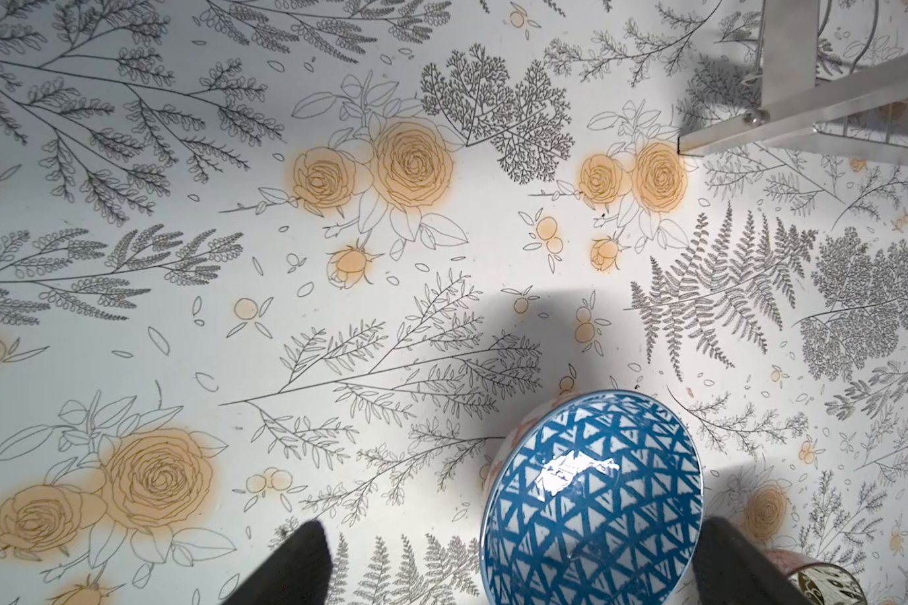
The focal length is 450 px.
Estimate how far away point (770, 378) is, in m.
0.311
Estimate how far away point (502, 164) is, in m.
0.235
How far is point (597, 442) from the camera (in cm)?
25.2
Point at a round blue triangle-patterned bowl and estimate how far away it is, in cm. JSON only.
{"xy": [595, 497], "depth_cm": 25.5}
